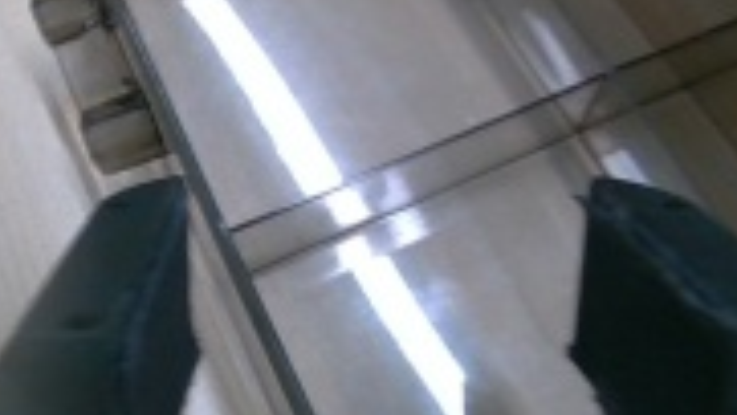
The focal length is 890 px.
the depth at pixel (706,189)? 15.0 cm
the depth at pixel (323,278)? 13.7 cm
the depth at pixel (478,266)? 14.0 cm
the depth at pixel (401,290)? 13.7 cm
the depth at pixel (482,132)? 15.1 cm
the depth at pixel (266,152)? 14.6 cm
